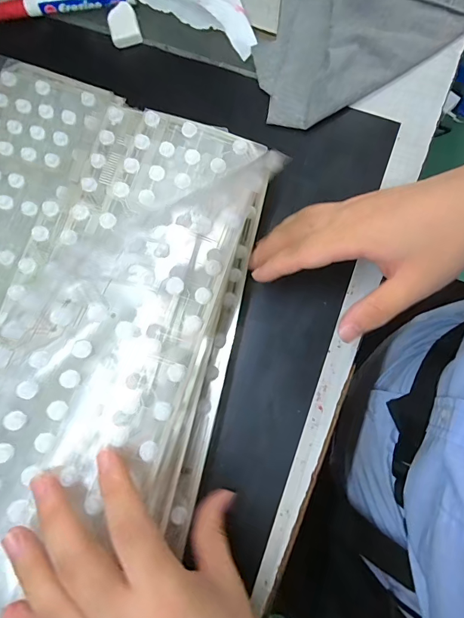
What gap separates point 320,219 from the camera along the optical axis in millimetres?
252

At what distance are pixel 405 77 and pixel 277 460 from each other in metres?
0.341

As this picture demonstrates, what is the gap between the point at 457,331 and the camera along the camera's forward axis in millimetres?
378

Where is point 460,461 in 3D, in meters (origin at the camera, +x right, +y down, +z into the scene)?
(0.144, 0.094, 0.238)

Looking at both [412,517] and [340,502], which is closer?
[412,517]

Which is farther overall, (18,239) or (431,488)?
(18,239)

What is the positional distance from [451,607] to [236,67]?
16.55 inches

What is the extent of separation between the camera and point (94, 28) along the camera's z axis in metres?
0.355

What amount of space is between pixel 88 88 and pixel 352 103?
0.730 feet

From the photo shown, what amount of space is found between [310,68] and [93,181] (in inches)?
8.29

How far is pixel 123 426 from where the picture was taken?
0.245 m

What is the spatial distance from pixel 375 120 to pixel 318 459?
0.940 ft

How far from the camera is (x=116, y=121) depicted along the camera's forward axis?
284 mm

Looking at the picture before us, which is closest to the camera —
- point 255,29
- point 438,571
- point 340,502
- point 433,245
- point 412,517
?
point 433,245

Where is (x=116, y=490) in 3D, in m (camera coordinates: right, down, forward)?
(-0.059, 0.095, 0.224)

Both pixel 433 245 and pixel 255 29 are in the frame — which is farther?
pixel 255 29

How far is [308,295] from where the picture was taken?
0.306m

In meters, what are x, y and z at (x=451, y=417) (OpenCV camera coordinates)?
(0.149, 0.072, 0.254)

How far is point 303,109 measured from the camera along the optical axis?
31.9 cm

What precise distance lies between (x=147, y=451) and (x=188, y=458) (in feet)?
0.167

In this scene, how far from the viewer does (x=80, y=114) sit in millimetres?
311

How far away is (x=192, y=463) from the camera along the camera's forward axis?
287 mm

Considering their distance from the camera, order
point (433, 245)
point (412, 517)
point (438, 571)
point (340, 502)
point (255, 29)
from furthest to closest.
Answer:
point (340, 502), point (255, 29), point (412, 517), point (438, 571), point (433, 245)
